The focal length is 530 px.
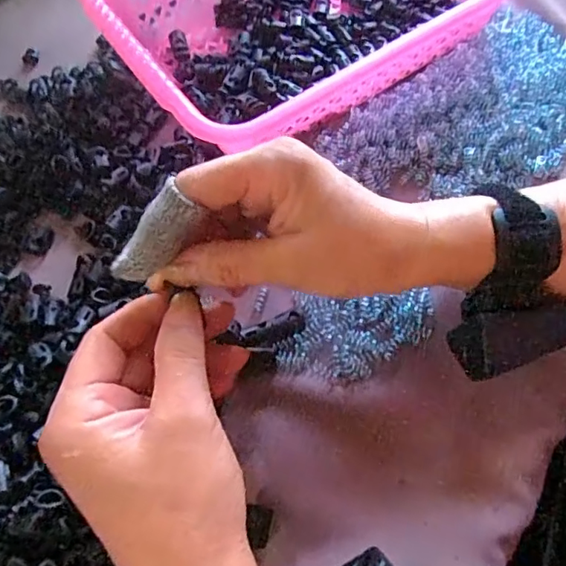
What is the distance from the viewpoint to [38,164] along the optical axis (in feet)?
1.226

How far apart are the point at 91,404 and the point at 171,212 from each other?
8.1cm

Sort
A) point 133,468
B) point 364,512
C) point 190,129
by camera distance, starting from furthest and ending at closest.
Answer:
1. point 190,129
2. point 364,512
3. point 133,468

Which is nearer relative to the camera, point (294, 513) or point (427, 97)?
point (294, 513)

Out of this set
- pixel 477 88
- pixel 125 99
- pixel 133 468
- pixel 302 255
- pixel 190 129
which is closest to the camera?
pixel 133 468

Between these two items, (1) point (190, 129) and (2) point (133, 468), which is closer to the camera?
(2) point (133, 468)

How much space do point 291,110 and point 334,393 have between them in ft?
0.556

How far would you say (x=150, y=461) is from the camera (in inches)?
8.04

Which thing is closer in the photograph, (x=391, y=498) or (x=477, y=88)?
(x=391, y=498)

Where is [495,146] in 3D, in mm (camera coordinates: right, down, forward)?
(154, -98, 360)

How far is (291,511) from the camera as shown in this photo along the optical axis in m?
0.285

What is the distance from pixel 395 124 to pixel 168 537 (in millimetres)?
295

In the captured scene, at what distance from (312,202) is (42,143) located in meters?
0.241

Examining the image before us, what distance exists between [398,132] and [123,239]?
0.668 ft

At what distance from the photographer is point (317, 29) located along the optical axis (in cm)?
42.8

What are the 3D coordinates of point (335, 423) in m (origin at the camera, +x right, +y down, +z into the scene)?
(0.030, 0.077, 0.300)

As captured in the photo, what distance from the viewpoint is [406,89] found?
38.8 centimetres

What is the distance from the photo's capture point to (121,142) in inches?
15.40

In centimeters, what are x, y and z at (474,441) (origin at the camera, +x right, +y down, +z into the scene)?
(10.5, 8.5, 28.8)

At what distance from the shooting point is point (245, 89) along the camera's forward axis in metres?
0.387

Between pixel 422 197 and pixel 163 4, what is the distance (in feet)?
0.895

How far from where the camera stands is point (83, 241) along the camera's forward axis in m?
0.363

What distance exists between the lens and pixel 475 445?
0.942ft
